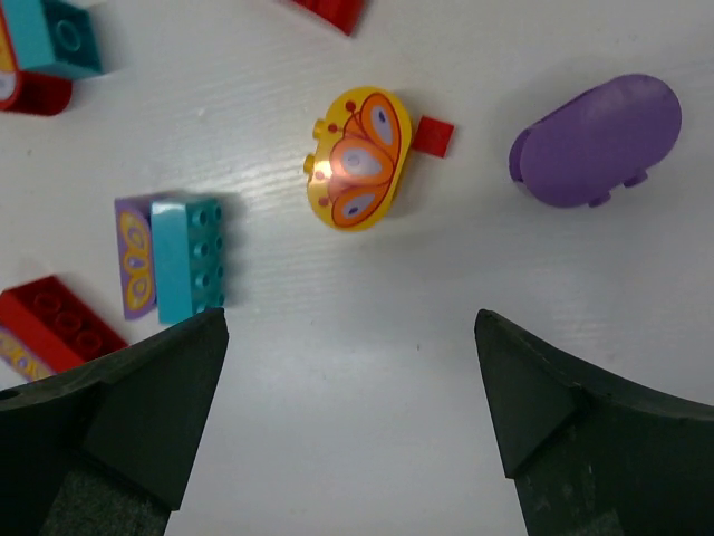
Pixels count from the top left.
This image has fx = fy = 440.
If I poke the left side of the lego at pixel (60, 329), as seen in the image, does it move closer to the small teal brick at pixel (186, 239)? yes
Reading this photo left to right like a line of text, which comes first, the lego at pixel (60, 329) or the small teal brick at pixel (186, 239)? the lego
